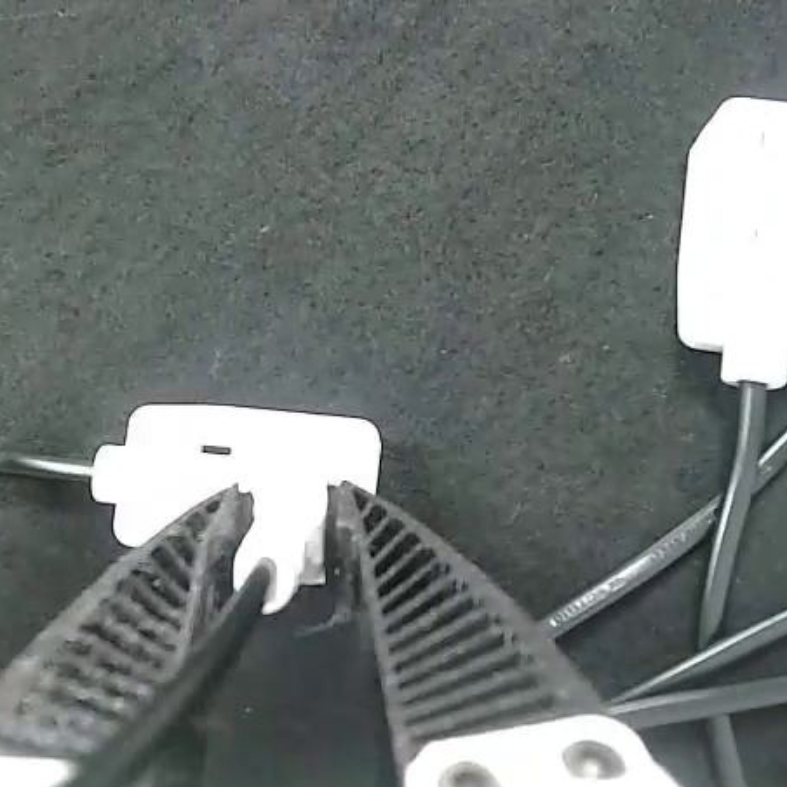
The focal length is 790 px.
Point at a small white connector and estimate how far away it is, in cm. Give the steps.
Location: (777, 169)
Opposite edges: (758, 381), (786, 104)
Apparent size = sqrt((786 - 758)**2 + (381 - 104)**2) = 278 px
Physical size ~ 5.5 cm
Depth = focal length * physical size / apparent size = 790 * 5.5 / 278 = 15.6 cm
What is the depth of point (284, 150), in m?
0.182
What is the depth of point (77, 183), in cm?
18.5
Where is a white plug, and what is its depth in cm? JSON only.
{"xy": [185, 453], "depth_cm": 14.3}
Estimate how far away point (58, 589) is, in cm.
16.5
